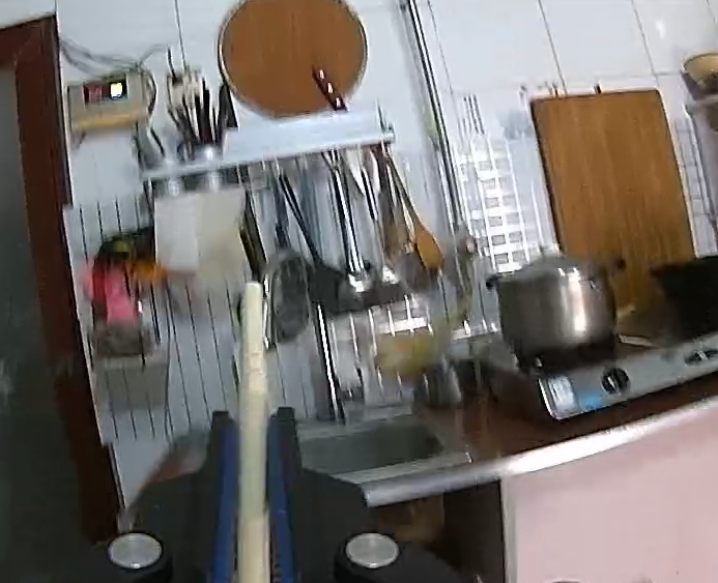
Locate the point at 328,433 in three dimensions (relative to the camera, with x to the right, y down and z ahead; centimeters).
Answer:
(-5.9, 30.4, 134.9)

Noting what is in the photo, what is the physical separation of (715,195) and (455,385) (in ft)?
3.308

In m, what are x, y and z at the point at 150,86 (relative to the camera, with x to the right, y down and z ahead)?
(-0.505, -0.509, 1.461)

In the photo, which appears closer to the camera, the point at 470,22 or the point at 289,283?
the point at 289,283

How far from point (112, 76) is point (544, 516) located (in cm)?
138.3

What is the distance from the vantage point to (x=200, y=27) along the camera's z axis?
1503 millimetres

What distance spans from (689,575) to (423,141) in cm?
120.2

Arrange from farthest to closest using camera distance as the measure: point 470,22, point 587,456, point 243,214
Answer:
point 470,22
point 243,214
point 587,456

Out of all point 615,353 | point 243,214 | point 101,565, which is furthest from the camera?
point 243,214

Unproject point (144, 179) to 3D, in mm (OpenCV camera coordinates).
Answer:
(-495, -261, 1409)

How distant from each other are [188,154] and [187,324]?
0.408 meters

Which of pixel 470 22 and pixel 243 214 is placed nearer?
pixel 243 214

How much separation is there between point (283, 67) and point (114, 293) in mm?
696

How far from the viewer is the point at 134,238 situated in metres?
1.381

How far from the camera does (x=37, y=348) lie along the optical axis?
1476mm

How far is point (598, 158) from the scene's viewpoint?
1.617 meters

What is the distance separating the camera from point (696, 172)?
5.540 feet

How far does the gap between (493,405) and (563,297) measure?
0.293 meters

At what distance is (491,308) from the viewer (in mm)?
1549

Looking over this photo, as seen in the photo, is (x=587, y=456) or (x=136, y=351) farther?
(x=136, y=351)

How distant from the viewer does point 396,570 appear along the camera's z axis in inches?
3.01

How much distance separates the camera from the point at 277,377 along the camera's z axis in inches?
57.96

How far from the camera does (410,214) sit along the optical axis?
4.954ft
